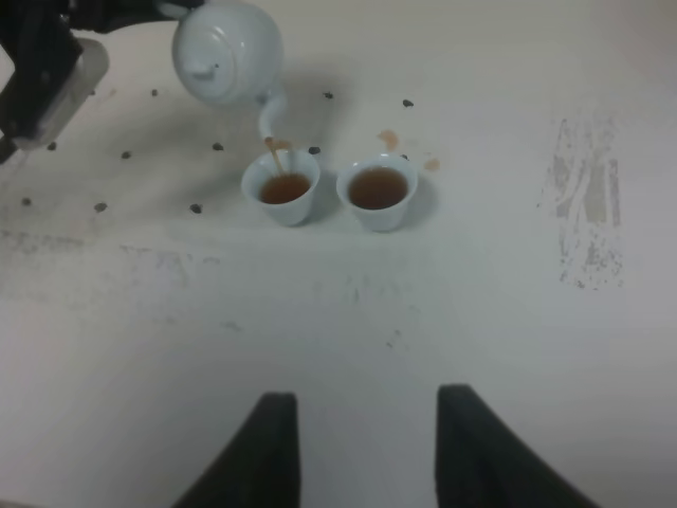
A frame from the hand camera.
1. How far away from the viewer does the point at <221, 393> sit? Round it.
16 in
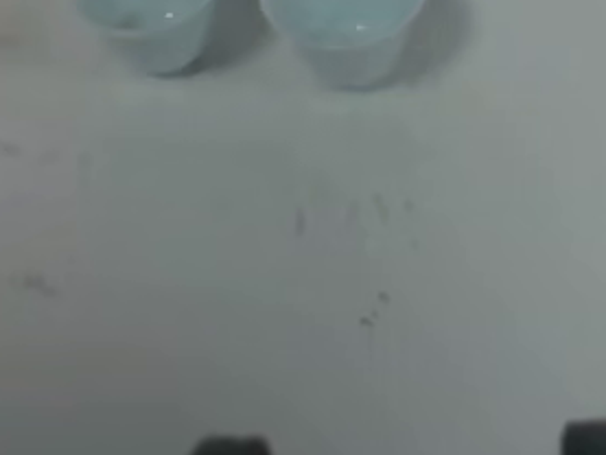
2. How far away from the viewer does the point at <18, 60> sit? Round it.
20 in
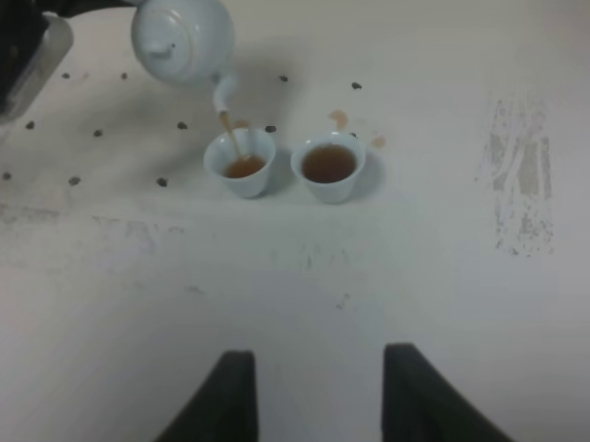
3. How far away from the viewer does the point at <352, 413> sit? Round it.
14 in
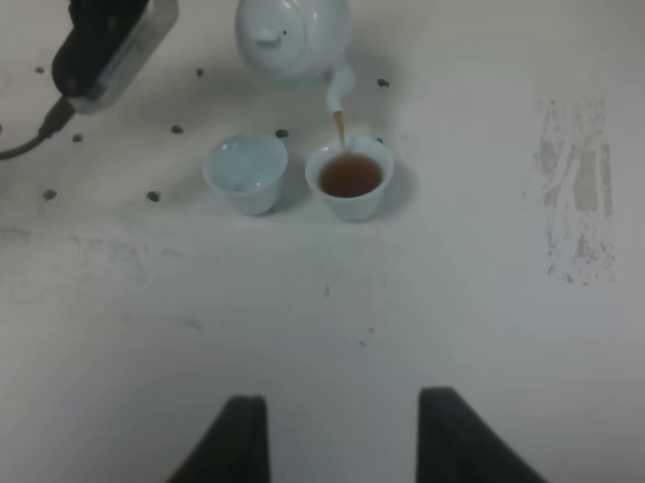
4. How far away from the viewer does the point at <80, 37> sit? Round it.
15 in
